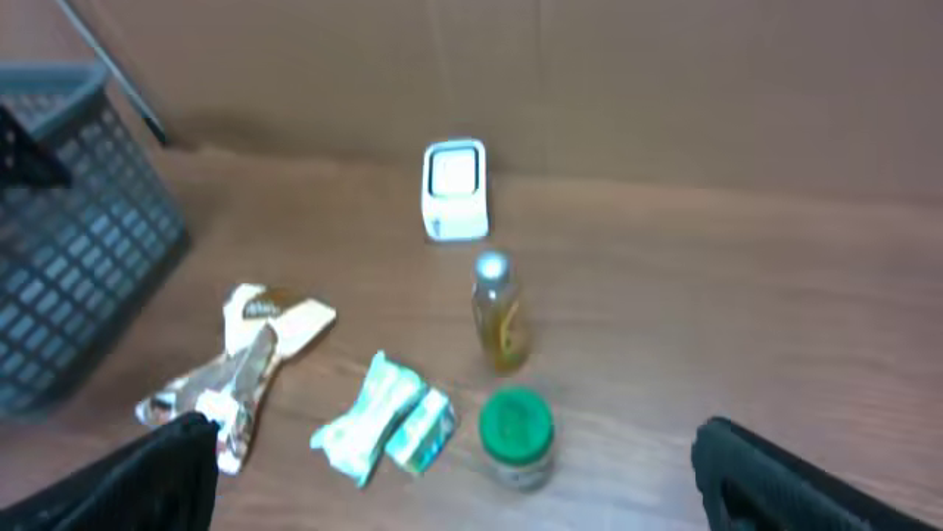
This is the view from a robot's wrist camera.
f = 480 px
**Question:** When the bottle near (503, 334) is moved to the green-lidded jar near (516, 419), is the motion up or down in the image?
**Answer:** down

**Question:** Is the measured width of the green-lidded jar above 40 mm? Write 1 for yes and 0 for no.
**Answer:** 1

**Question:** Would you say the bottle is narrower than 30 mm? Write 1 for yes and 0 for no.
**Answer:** 0

